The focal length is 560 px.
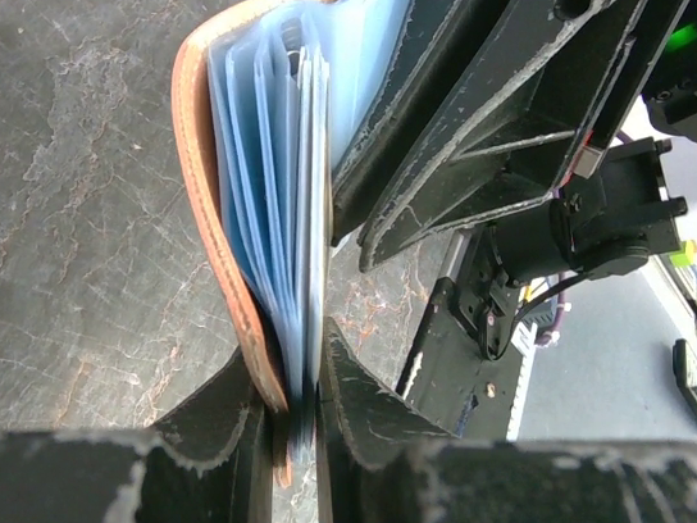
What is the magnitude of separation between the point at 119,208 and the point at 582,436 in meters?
0.473

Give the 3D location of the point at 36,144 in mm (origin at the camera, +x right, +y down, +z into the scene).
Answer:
(-145, -54, 244)

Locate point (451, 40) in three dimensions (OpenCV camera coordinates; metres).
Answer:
(0.028, -0.060, 0.153)

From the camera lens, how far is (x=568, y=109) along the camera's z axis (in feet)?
0.555

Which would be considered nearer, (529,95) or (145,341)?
(529,95)

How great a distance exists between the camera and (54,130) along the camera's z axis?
0.252 m

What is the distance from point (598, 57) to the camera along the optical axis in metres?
0.158

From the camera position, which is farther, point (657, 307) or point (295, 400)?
point (657, 307)

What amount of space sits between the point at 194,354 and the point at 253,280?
193 millimetres

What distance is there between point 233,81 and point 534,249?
41.2 cm

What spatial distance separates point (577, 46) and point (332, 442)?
13.8cm

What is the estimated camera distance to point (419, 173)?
13.8 cm

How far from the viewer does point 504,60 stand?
14.0cm

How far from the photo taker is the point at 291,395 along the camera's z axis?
0.100 m

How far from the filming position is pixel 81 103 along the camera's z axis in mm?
265

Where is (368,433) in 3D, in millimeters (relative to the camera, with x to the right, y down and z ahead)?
(3, 23, 75)

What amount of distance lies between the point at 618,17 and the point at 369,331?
253 mm

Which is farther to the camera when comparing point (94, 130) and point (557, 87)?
point (94, 130)

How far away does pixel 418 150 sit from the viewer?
0.140m

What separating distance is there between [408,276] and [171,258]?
0.638ft

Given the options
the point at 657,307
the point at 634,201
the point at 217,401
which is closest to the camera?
the point at 217,401

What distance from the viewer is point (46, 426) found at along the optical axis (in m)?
0.218

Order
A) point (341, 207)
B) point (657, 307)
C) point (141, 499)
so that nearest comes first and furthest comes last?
point (141, 499)
point (341, 207)
point (657, 307)
